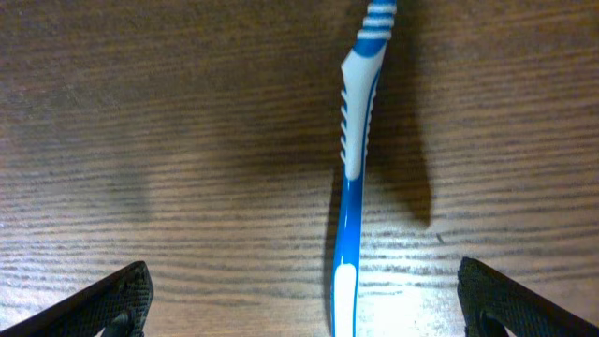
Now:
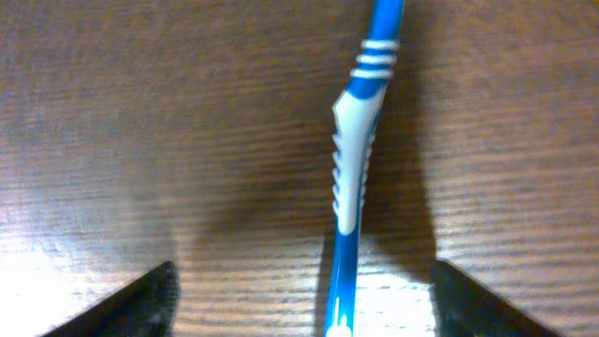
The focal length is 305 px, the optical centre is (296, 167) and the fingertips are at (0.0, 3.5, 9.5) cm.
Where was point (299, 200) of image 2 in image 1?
[309, 154]
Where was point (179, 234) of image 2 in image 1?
[202, 187]
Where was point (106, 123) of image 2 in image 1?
[137, 85]
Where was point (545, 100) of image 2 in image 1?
[527, 59]
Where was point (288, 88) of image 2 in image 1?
[301, 51]
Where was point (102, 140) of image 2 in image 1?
[133, 102]
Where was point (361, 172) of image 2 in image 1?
[365, 124]
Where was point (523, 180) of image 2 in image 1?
[509, 133]
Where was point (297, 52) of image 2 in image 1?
[309, 19]
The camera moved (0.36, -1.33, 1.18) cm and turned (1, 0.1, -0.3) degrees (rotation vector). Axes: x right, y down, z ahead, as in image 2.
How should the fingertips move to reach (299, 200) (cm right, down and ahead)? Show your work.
Match in image 1: (309, 154)
Lens distortion: small
Corrected for the turn = (309, 154) rotated by (-1, -0.1, 0.3) degrees = (309, 159)
Shift in y = 159 - 200 = -41 px
Pixels from centre = 159 - 167 = -8 px
Depth = (focal length × move down - pixels from centre × move ahead) / shift = (305 × (-1.33) - (-8) × 1.18) / (-41) = (-405.65 - (-9.44)) / (-41) = -396.21 / (-41) = 9.7 cm
Right of the camera = (x - centre x) × depth / focal length = (299 - 296) × 9.7 / 305 = 0.1 cm
Down from the camera = (y - centre y) × depth / focal length = (200 - 167) × 9.7 / 305 = 1.0 cm
From the fingertips = (right, down, depth) - fingertips = (0.1, 1.0, 9.7) - (0.0, 3.5, 9.5) = (0.1, -2.5, 0.2) cm
Would the fingertips close on that exact spot? no
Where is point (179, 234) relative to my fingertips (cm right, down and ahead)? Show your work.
Match in image 1: (202, 187)
Lens distortion: small
Corrected for the turn = (202, 187) rotated by (-1, -0.1, 0.3) degrees = (201, 192)
Shift in y = 192 - 234 = -42 px
Pixels from centre = 192 - 167 = 25 px
Depth = (focal length × move down - pixels from centre × move ahead) / shift = (305 × (-1.33) - 25 × 1.18) / (-42) = (-405.65 - 29.5) / (-42) = -435.15 / (-42) = 10.4 cm
Right of the camera = (x - centre x) × depth / focal length = (179 - 296) × 10.4 / 305 = -4.0 cm
Down from the camera = (y - centre y) × depth / focal length = (234 - 167) × 10.4 / 305 = 2.3 cm
From the fingertips = (right, down, depth) - fingertips = (-4.0, 2.3, 10.4) - (0.0, 3.5, 9.5) = (-4.0, -1.2, 0.9) cm
Would the fingertips close on that exact spot? maybe
